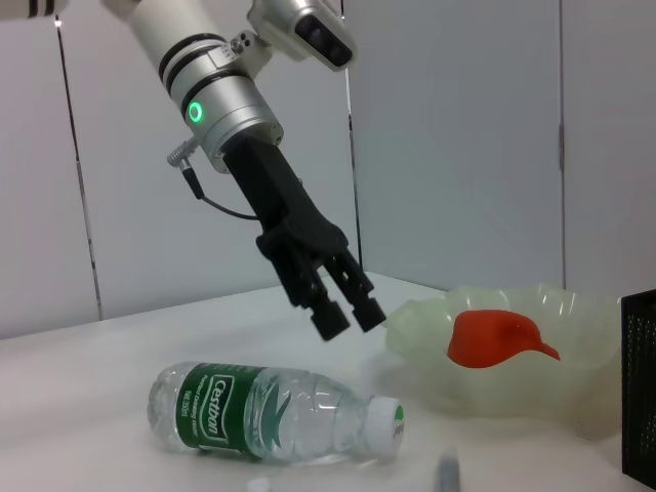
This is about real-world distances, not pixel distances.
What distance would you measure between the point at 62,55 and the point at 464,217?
55.5cm

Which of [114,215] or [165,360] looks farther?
[114,215]

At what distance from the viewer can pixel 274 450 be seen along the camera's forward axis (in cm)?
40.1

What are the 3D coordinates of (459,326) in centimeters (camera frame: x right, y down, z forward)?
(10.2, 6.4, 50.8)

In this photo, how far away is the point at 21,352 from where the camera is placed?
2.373 ft

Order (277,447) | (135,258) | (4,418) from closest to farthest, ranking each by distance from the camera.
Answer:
(277,447) → (4,418) → (135,258)

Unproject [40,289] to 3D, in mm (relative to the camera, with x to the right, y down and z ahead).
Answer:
(-386, 55, 823)

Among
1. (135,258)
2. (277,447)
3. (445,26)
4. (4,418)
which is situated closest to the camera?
(277,447)

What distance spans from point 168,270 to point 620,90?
0.621 m

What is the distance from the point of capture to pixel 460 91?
30.18 inches

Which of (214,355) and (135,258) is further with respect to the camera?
(135,258)

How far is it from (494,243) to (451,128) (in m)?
0.157

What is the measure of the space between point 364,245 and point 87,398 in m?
0.546

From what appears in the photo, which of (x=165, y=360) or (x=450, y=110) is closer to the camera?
(x=165, y=360)

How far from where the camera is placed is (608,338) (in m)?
0.529

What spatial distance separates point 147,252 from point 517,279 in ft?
1.648

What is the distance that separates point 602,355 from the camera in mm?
525

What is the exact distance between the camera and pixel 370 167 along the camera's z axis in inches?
37.93

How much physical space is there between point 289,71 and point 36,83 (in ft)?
1.135

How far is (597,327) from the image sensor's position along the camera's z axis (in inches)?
21.53

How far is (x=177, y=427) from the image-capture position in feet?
1.391

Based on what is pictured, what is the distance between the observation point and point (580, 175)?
635 mm

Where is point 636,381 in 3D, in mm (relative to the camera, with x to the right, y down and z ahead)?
(171, 76, 357)
